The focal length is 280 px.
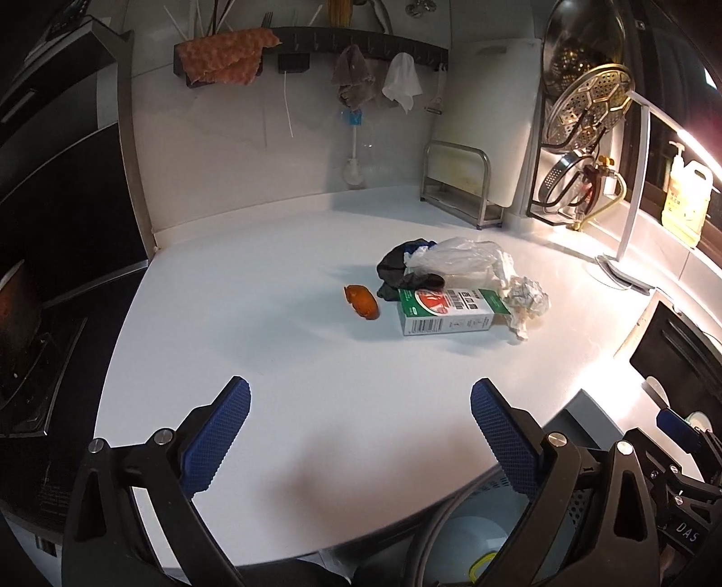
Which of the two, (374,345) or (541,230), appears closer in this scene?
(374,345)

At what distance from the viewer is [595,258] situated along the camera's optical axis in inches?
18.52

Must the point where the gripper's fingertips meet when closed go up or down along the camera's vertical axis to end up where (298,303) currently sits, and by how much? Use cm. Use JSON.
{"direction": "up", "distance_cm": 3.3}

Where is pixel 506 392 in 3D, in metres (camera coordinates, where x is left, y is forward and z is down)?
(-0.136, 0.224, 0.084)

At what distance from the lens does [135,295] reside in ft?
1.15

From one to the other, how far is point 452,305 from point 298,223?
395mm

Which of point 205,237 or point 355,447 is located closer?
point 355,447

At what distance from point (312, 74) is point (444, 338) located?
0.56m

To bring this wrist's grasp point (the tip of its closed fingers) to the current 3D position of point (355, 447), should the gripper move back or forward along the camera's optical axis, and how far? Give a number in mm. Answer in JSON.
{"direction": "forward", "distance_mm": 59}

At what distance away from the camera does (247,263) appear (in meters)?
0.42

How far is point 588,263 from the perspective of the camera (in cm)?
45.0

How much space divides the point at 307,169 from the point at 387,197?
0.723ft

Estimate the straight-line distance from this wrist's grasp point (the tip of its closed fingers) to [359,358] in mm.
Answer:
134

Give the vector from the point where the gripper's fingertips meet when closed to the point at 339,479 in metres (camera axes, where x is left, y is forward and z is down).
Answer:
(0.015, 0.037, 0.091)

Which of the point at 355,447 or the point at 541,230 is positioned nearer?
the point at 355,447

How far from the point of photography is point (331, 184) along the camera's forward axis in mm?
598

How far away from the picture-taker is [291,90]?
17.05 inches

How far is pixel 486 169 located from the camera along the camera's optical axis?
462mm

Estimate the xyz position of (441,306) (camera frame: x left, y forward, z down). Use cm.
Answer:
(-8.5, 28.4, 0.4)

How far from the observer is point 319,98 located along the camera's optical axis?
0.47m

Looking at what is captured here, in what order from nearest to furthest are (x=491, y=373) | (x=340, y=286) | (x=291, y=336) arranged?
(x=491, y=373) → (x=291, y=336) → (x=340, y=286)

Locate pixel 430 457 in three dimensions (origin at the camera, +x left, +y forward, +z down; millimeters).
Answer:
(-52, 181, 117)

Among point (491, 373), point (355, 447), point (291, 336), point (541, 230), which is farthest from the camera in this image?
point (541, 230)

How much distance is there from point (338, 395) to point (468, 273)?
0.18m

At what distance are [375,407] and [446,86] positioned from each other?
69.6cm

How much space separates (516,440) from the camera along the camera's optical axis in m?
0.07

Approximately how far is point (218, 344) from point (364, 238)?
317 mm
